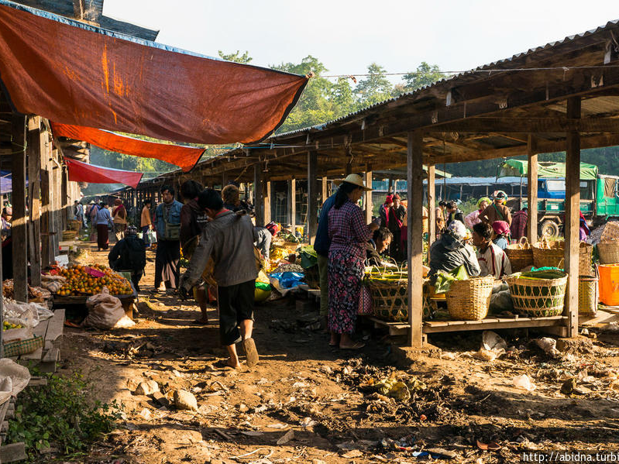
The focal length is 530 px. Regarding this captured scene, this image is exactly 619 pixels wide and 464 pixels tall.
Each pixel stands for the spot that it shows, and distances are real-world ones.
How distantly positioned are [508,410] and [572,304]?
2.75 m

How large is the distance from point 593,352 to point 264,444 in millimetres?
4476

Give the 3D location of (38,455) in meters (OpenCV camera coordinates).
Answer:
(-1.73, 1.43, 3.37)

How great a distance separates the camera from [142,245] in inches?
380

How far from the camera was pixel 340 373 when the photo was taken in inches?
232

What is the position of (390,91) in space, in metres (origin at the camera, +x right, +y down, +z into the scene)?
(11.38, -19.64, 74.51)

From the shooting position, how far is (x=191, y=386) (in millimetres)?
5318

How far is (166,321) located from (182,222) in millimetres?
1696

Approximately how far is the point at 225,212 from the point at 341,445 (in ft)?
9.04

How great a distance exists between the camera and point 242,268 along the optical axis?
5.71 metres

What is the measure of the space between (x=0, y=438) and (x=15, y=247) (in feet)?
11.5

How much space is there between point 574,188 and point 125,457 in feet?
19.5

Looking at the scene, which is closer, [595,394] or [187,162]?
[595,394]

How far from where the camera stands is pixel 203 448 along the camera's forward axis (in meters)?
3.86

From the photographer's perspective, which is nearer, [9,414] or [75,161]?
[9,414]

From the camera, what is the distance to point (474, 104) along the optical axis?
5791 millimetres

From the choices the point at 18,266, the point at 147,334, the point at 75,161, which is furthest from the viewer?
the point at 75,161

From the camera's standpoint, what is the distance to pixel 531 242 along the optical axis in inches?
375

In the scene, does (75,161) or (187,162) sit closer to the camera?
(187,162)

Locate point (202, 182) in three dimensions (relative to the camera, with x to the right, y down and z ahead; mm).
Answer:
(-4681, -2169, 23181)

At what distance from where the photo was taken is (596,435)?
161 inches

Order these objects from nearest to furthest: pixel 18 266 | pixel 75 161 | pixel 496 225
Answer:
1. pixel 18 266
2. pixel 496 225
3. pixel 75 161

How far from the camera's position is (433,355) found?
20.6 ft
